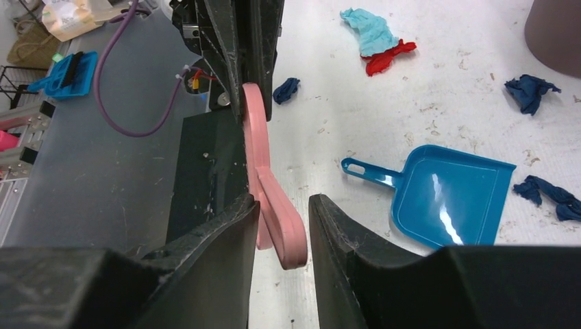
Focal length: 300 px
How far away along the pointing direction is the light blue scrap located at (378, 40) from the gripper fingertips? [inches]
14.3 inches
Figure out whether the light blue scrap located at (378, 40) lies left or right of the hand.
Right
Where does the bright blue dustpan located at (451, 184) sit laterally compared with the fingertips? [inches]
Right by 7.8 inches
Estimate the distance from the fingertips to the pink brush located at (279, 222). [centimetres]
3.5 centimetres
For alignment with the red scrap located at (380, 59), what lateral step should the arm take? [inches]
Right by 5.7 inches
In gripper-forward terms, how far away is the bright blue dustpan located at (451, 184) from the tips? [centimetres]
12.6 centimetres
